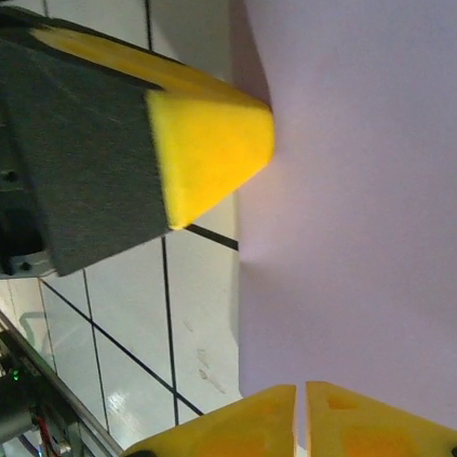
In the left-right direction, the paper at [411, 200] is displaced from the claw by 2.9 centimetres to the right.
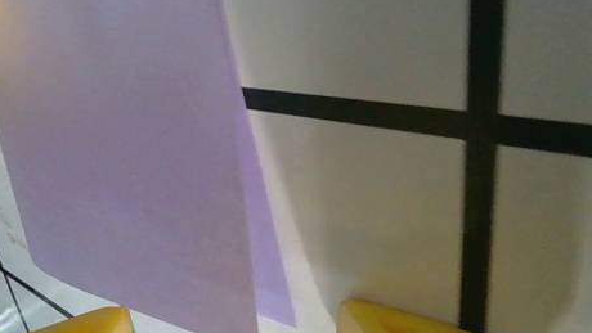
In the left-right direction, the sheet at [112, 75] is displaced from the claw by 2.6 centimetres to the left.
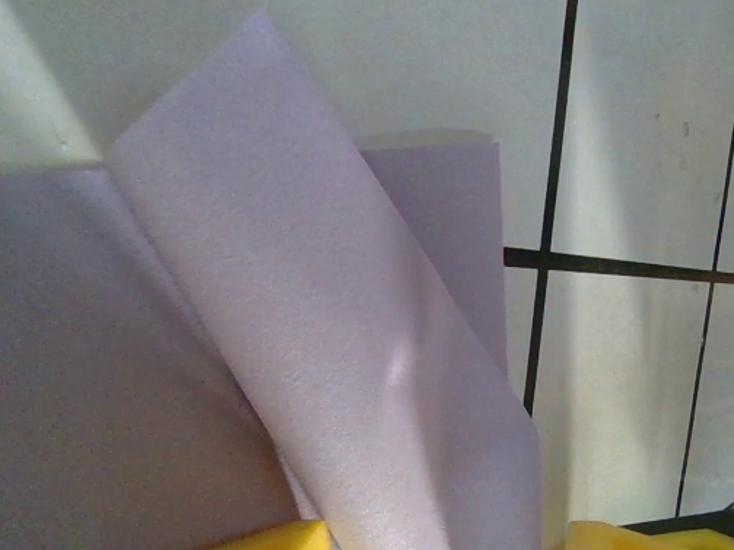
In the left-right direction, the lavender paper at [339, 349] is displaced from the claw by 1.6 centimetres to the left.
